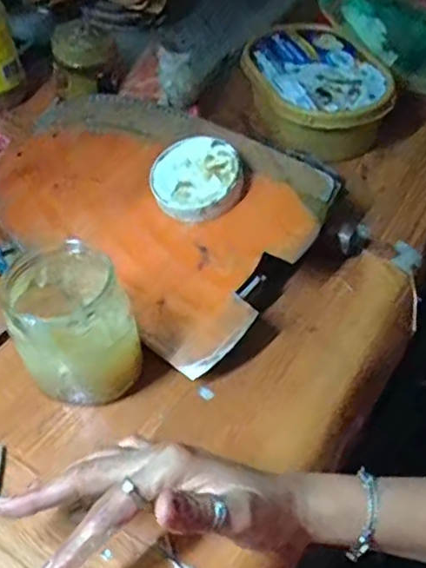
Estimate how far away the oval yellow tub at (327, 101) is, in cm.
67.6
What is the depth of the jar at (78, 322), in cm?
44.2
